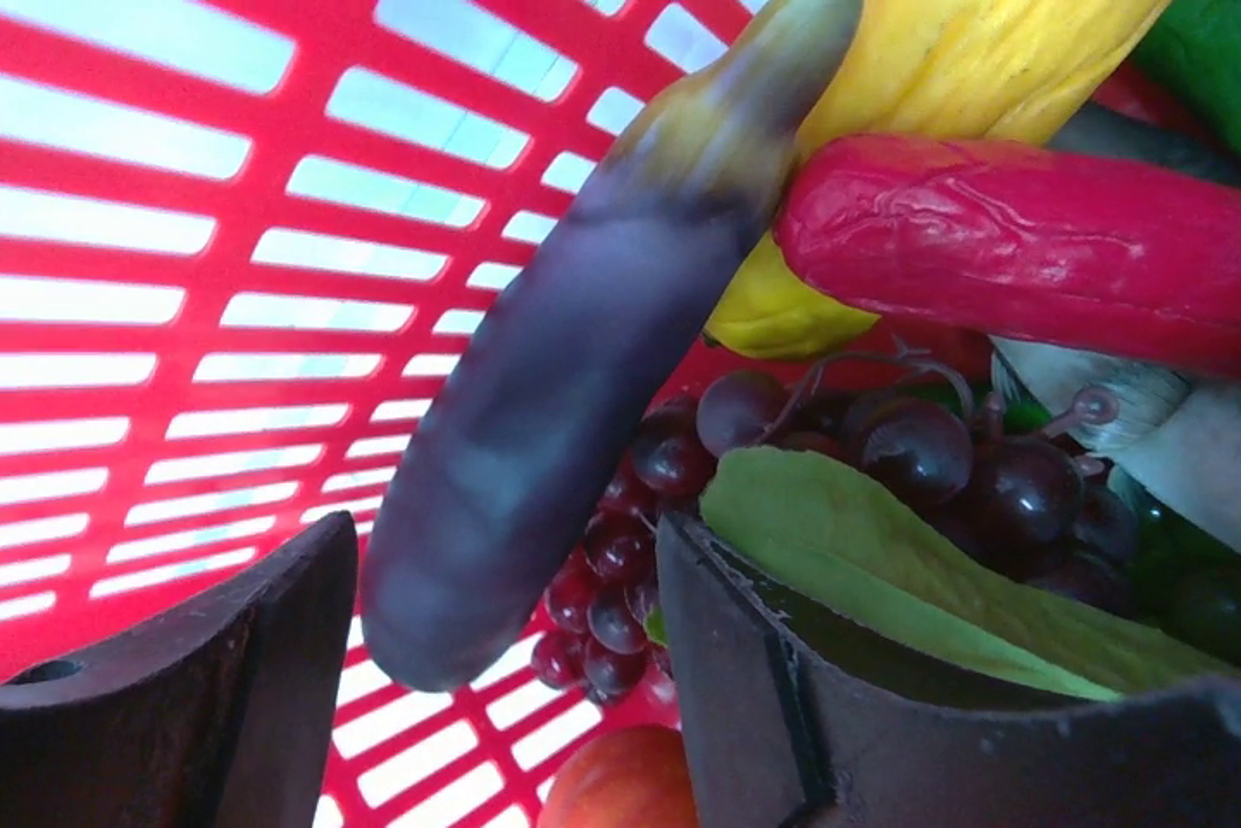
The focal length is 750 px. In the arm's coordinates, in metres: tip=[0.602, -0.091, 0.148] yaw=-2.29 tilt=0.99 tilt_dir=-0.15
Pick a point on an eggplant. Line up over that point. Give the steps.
Eggplant: at (573, 363)
Going straight down, the gripper lands at: (559, 508)
Error right in the image ≈ 0.011 m
Error up in the image ≈ 0.031 m
Image right, in the arm's axes = (cos(yaw), sin(yaw)) = (cos(-2.29), sin(-2.29)) = (-0.659, -0.752)
Image up, in the arm's axes = (-sin(yaw), cos(yaw)) = (0.752, -0.659)
Move = error right · image right + error up · image up = 0.011 · (-0.659, -0.752) + 0.031 · (0.752, -0.659) = (0.016, -0.029) m
New position = tip + move = (0.602, -0.091) + (0.016, -0.029) = (0.618, -0.120) m
Length of the move = √(0.016² + (-0.029)²) = 0.033 m
Lined up before the move (within 0.02 m)? 0.033 ≥ 0.02, so no
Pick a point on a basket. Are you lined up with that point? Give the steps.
Basket: at (21, 294)
Going straight down, the gripper lands at: (559, 508)
Error right in the image ≈ -0.029 m
Error up in the image ≈ 0.041 m
Image right, in the arm's axes = (cos(yaw), sin(yaw)) = (cos(-2.29), sin(-2.29)) = (-0.659, -0.752)
Image up, in the arm's axes = (-sin(yaw), cos(yaw)) = (0.752, -0.659)
Move = error right · image right + error up · image up = -0.029 · (-0.659, -0.752) + 0.041 · (0.752, -0.659) = (0.050, -0.005) m
New position = tip + move = (0.602, -0.091) + (0.050, -0.005) = (0.652, -0.096) m
Length of the move = √(0.050² + (-0.005)²) = 0.050 m
Lined up (within 0.02 m)? 0.050 ≥ 0.02, so no
